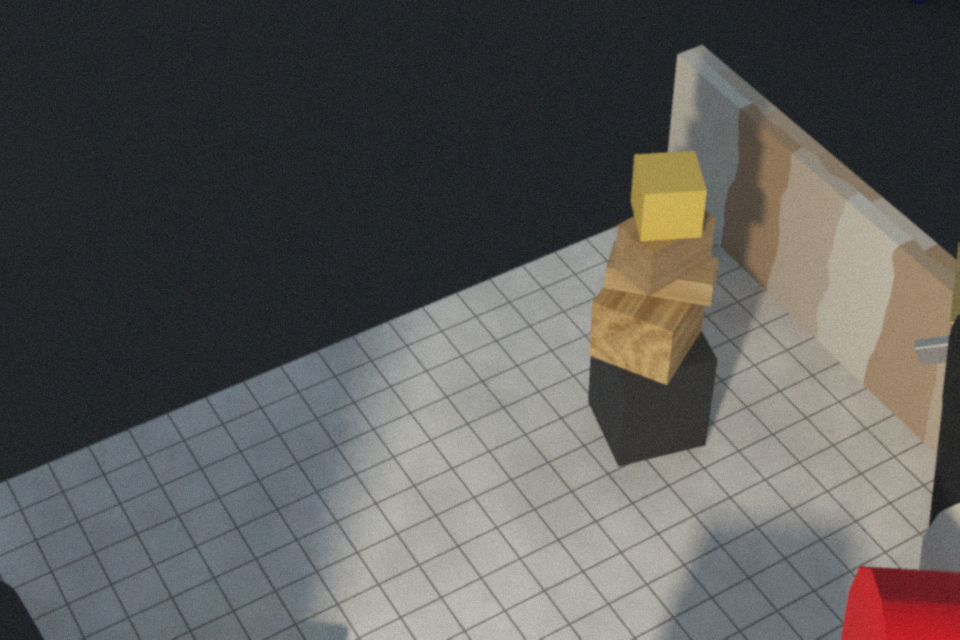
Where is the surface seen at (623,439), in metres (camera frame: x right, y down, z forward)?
(0.084, 0.070, 0.940)

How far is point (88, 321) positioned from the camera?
7.404 ft

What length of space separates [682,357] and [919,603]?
387 mm

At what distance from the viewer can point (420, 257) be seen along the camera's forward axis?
7.691 ft

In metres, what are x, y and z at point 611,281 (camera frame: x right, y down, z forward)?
(0.073, -0.021, 0.889)

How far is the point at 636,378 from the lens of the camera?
905 mm

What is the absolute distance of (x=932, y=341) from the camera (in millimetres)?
701

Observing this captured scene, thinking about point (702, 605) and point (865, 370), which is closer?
point (702, 605)

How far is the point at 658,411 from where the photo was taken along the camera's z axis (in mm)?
931

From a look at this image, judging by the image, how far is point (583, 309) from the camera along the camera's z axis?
1.051 meters

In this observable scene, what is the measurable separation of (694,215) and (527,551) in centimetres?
21.8

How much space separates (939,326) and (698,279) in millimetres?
149

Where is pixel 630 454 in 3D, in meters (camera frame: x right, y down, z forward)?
(0.089, 0.080, 0.952)

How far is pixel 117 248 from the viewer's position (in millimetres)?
2364

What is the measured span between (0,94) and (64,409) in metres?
0.731

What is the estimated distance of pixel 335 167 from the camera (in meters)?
2.491

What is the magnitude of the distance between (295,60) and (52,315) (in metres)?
0.671

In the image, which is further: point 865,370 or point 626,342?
point 865,370

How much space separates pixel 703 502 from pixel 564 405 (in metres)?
0.110

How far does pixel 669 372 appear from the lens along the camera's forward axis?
89.6 centimetres
